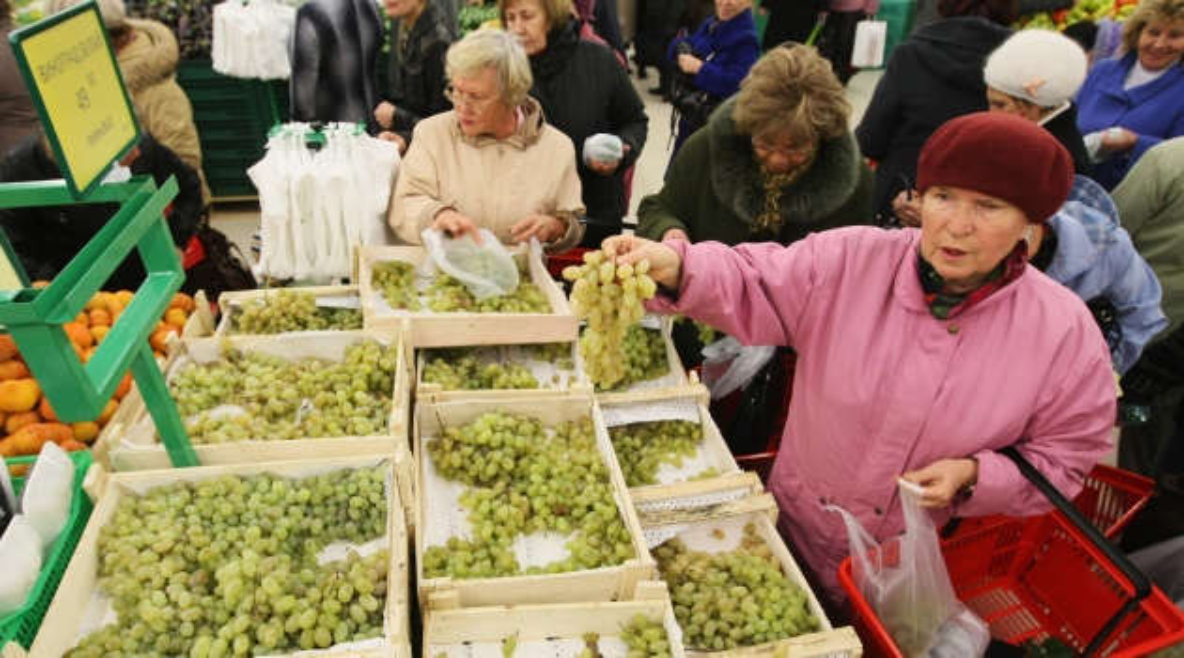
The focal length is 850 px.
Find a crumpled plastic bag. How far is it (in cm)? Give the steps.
Pixel: (474, 262)
Opposite edges: (421, 235), (517, 284)
Span in the image = sqrt((517 - 421)^2 + (284 - 235)^2) = 108 px
Real span ≈ 23.2 cm
Distance from the camera = focal length * real span / span in the image = 850 * 23.2 / 108 = 182.6 cm
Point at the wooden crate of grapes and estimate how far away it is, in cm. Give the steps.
Pixel: (280, 408)
Opposite edges: (108, 446), (408, 378)
Span in the image = sqrt((408 - 108)^2 + (446 - 378)^2) = 308 px
Real span ≈ 56.3 cm
Distance from the camera = focal length * real span / span in the image = 850 * 56.3 / 308 = 155.4 cm
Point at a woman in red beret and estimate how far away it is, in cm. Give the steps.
Pixel: (916, 346)
Opposite edges: (769, 478), (1070, 185)
Span in the image = sqrt((1070 - 769)^2 + (478 - 185)^2) = 420 px
Real span ≈ 64.5 cm
Distance from the camera = focal length * real span / span in the image = 850 * 64.5 / 420 = 130.5 cm
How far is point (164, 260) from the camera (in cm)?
123.9
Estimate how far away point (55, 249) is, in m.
2.127
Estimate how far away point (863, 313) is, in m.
1.327
